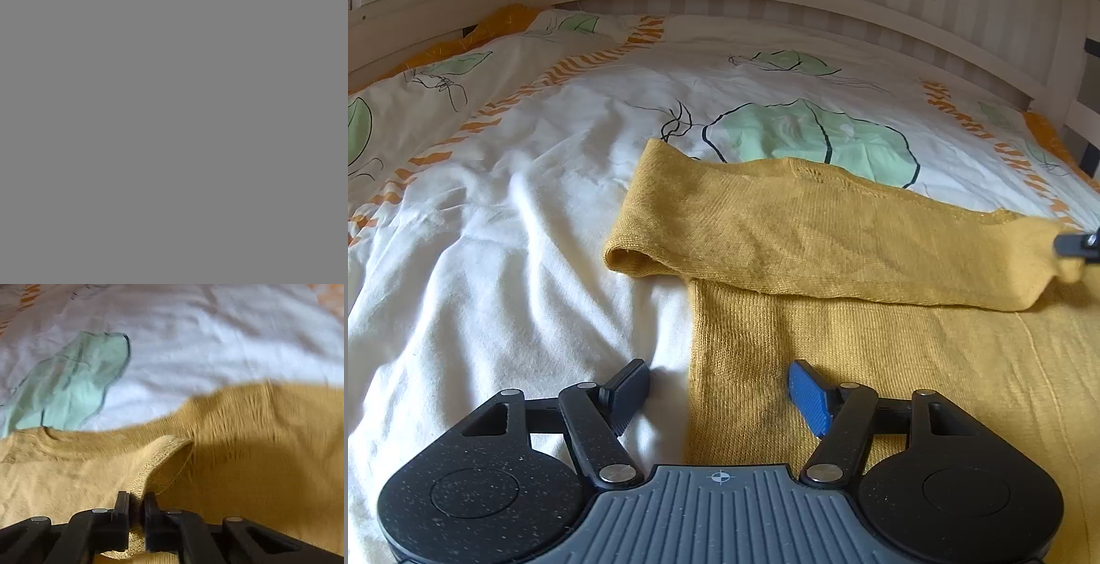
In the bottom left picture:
sensor-to-folded sleeve at x=43, y=485 distance - 225 mm
pixel x=92, y=392 / pixel x=336, y=313 distance - 318 mm
pixel x=336, y=313 depth (from camera) - 287 mm
